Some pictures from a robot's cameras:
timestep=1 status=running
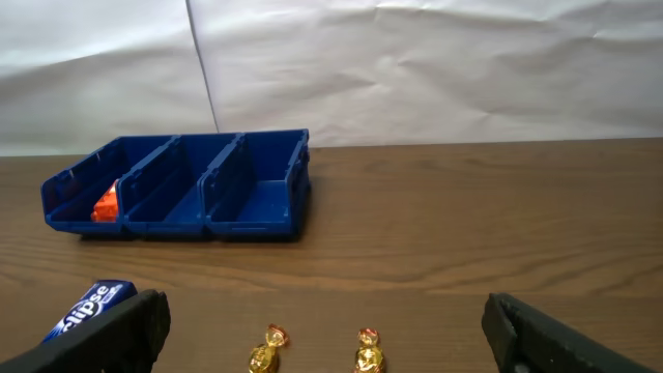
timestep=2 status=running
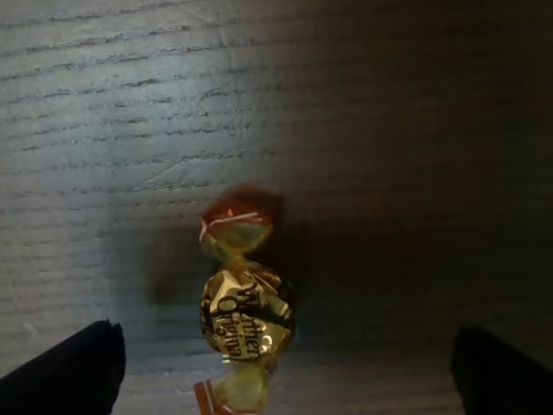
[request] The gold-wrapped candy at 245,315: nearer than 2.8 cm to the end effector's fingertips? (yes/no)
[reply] Yes
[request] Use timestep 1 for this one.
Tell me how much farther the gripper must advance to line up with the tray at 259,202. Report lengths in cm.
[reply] 32.9 cm
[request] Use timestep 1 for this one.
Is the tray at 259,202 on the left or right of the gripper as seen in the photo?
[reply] Left
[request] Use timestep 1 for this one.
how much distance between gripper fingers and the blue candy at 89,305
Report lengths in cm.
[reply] 29.8 cm
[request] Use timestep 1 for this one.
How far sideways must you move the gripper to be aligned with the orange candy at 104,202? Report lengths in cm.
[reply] 28.7 cm to the left
